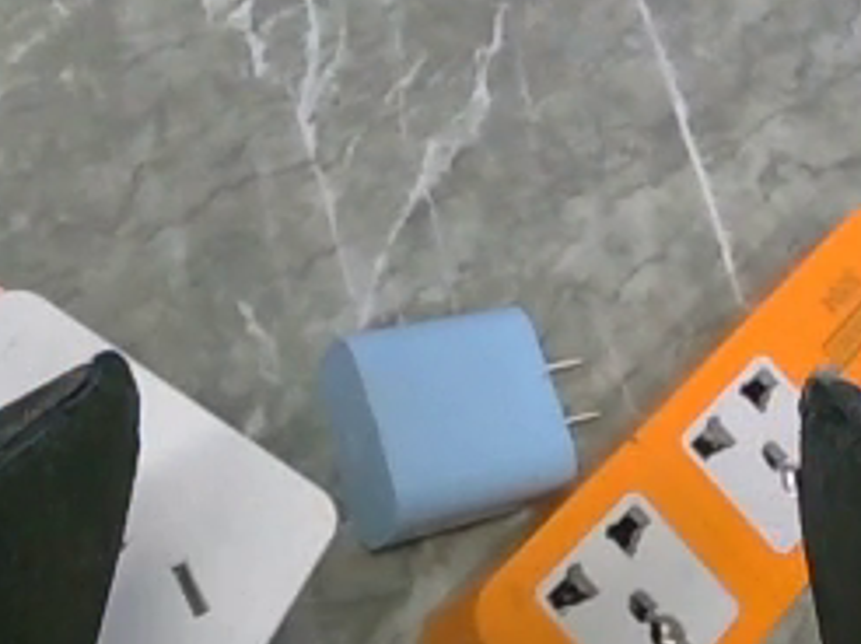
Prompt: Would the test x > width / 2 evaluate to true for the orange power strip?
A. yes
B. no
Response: A

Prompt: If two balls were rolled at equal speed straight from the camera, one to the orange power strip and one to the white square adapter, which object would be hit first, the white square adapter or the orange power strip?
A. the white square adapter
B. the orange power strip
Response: A

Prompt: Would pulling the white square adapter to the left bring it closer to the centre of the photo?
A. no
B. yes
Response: A

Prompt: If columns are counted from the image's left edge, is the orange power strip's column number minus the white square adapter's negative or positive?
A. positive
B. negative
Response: A

